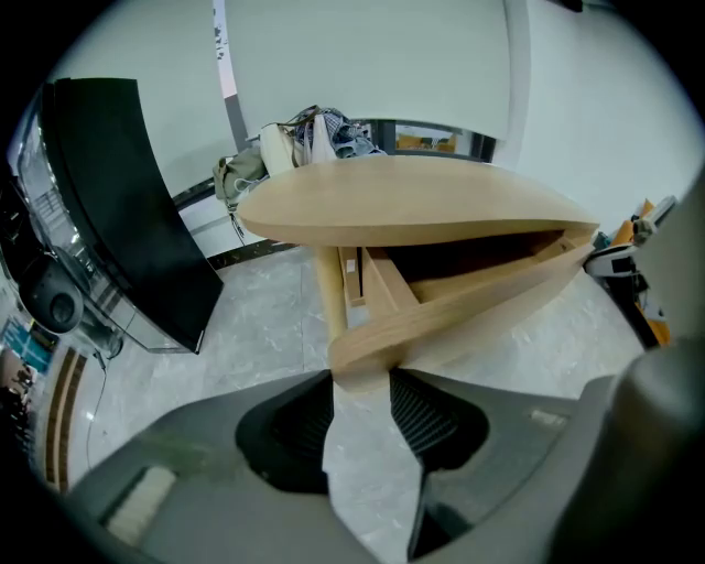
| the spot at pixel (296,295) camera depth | 67.3 centimeters |
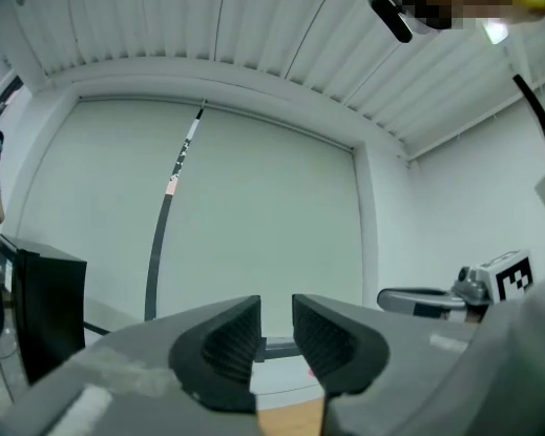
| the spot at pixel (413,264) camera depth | 134.5 centimeters |
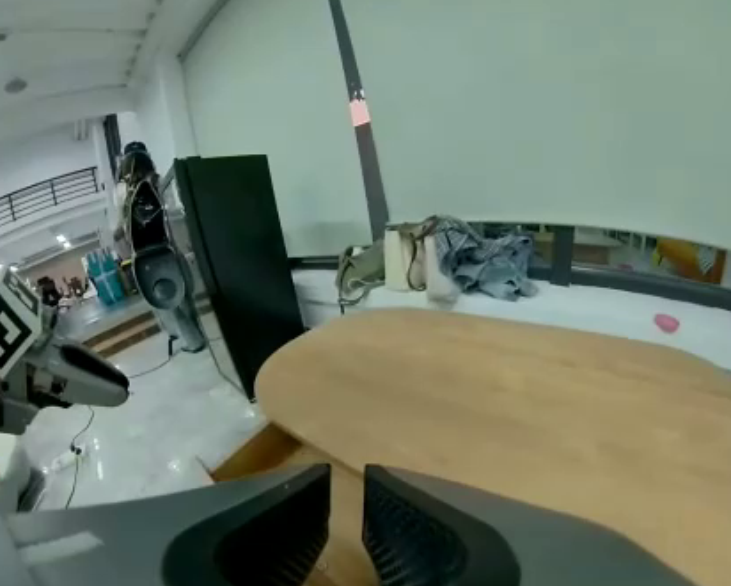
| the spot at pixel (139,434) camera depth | 91.7 centimeters |
